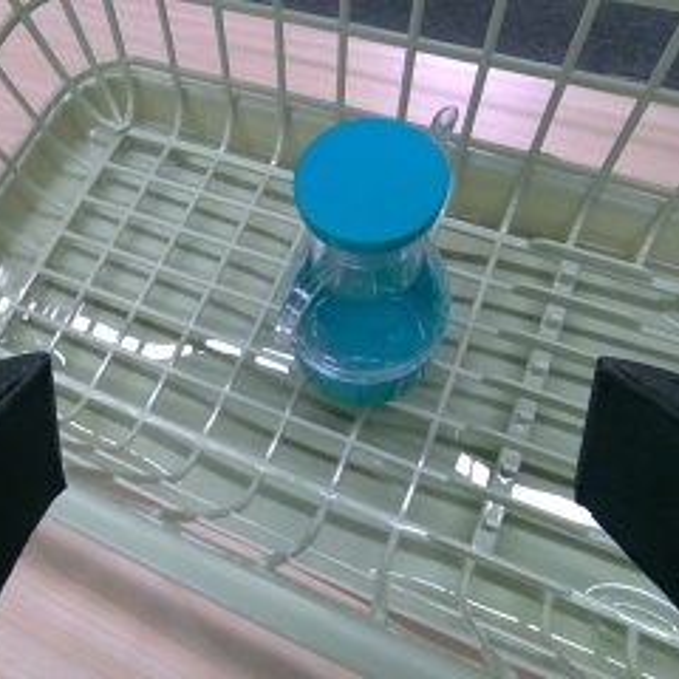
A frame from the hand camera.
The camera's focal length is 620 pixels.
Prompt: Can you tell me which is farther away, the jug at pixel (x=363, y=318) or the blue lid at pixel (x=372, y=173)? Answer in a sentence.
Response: Of the jug at pixel (x=363, y=318) and the blue lid at pixel (x=372, y=173), the more remote from the camera is the jug.

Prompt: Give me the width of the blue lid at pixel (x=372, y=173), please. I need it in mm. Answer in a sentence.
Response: In reality, the blue lid at pixel (x=372, y=173) is 41 mm wide.

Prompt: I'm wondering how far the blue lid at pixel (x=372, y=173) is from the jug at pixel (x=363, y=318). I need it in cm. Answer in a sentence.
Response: The estimated distance from the blue lid at pixel (x=372, y=173) to the jug at pixel (x=363, y=318) is 5.3 cm.

